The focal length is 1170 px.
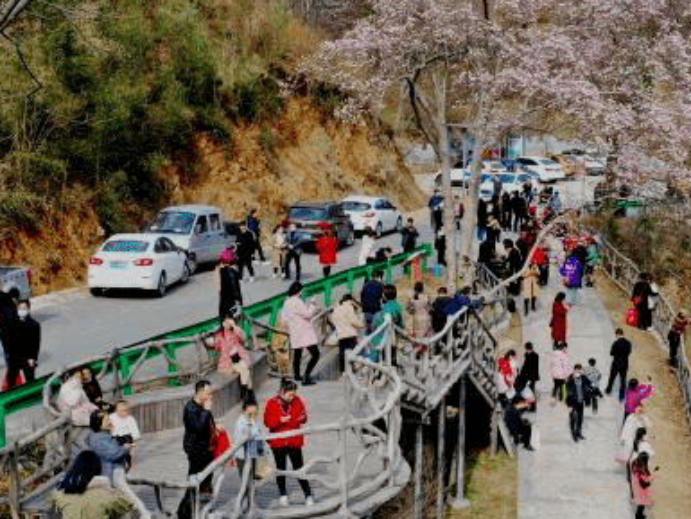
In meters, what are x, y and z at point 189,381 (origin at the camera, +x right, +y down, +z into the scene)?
(-2.52, 1.96, 18.93)

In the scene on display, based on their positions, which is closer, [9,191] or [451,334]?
[451,334]

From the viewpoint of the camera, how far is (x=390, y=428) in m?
15.7

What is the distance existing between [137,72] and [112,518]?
30256mm

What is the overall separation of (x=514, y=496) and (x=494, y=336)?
6.21 m

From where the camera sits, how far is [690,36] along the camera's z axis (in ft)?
123

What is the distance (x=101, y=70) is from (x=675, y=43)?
17985 millimetres

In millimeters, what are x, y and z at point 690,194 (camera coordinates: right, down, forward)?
(10764, -2041, 36573)

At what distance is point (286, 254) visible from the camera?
3109cm

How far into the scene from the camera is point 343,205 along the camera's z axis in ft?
132

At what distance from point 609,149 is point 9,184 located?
19.2 m

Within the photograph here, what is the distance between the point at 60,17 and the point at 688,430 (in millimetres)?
21625

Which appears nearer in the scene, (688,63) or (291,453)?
(291,453)

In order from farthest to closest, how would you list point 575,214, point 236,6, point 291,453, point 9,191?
1. point 236,6
2. point 575,214
3. point 9,191
4. point 291,453

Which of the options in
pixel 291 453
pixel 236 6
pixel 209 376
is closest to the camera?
pixel 291 453

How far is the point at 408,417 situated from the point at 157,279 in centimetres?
1193

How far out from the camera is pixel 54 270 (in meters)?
32.8

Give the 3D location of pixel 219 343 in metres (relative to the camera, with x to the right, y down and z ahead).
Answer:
(-2.06, 1.37, 19.19)

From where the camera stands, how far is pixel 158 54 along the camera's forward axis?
40670 mm

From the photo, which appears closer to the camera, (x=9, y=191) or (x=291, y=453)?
(x=291, y=453)

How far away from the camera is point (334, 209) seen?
3815 centimetres

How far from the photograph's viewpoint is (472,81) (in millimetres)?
32381

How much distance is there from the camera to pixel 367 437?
15.2 meters
